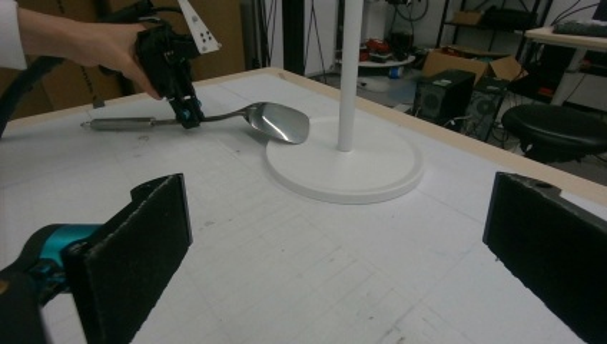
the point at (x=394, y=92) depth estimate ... 306.0 centimeters
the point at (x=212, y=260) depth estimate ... 27.2 centimeters
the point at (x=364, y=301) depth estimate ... 23.7 centimeters
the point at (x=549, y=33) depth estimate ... 137.3 centimeters
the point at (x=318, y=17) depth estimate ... 282.1 centimeters
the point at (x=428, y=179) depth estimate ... 37.5 centimeters
